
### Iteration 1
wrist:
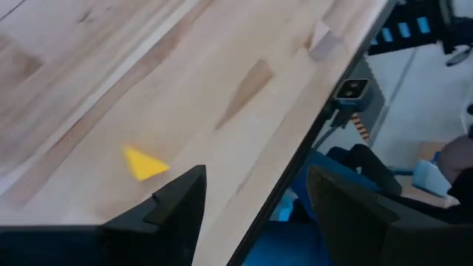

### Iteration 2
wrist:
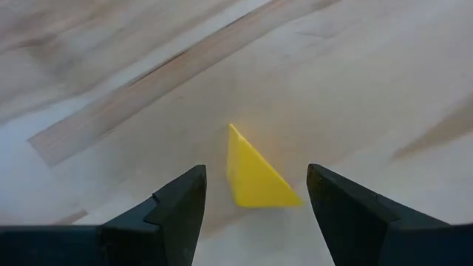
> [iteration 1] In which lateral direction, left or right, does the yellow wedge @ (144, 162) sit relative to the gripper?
Left
